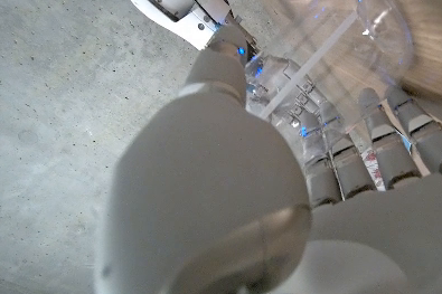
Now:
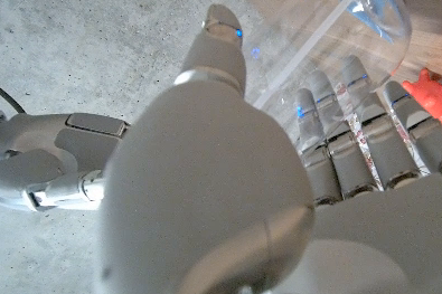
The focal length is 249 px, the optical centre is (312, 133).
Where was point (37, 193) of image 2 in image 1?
hidden
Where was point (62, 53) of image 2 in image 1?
[159, 74]
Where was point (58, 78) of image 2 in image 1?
[151, 91]
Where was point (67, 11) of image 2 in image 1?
[173, 47]
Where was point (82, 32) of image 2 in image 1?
[178, 63]
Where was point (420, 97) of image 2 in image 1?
hidden
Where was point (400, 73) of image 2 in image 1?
hidden
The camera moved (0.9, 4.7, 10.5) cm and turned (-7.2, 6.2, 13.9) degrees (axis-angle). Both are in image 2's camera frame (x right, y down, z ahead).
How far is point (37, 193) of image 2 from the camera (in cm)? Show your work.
In image 1: hidden, so can't triangulate
Estimated depth ~ 18.7 cm
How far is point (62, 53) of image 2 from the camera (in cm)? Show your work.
In image 1: (159, 74)
Lens distortion: small, but non-square pixels can throw off triangulation
Estimated depth ~ 62.5 cm
